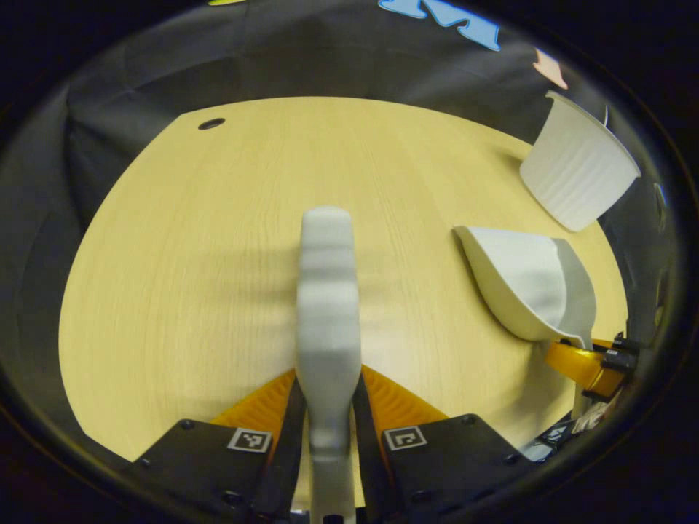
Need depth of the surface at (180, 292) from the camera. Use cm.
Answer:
about 18.3 centimeters
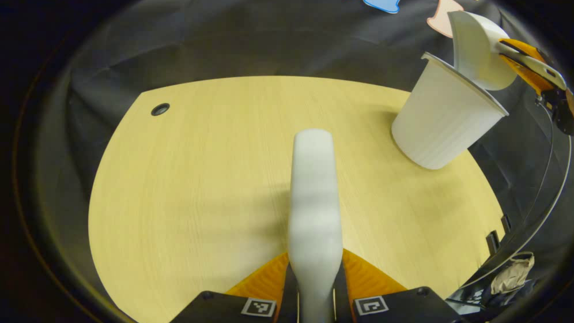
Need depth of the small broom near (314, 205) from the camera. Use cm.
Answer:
about 11.8 centimeters
